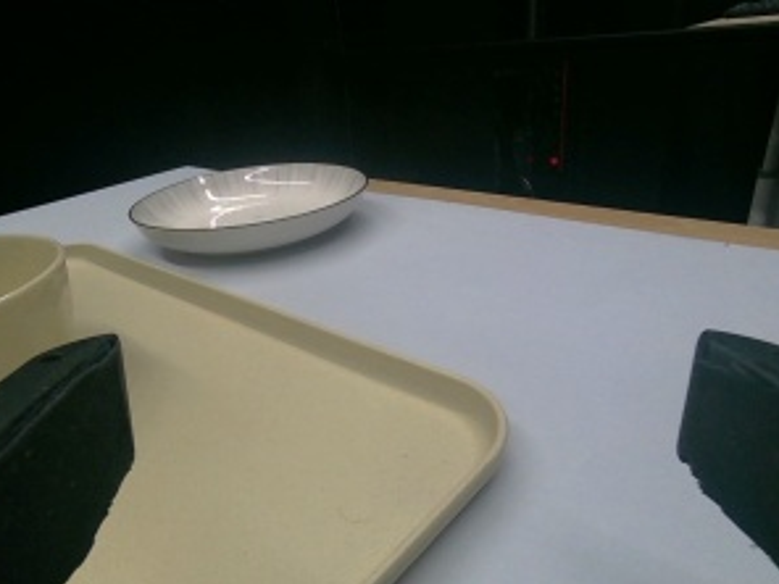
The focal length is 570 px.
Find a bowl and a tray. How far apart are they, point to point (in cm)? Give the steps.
Bowl: at (214, 211), depth ~ 48.3 cm
Tray: at (322, 445), depth ~ 20.2 cm
Difference in the image plane ~ 17.2 cm
Depth difference = 48.3 - 20.2 = 28.1 cm
Straight-line distance = sqrt(difference in the image plane**2 + depth difference**2) = sqrt(17.2**2 + 28.1**2) = 32.9 cm
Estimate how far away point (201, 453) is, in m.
0.20
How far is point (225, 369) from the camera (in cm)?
25.5
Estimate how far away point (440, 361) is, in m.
0.25
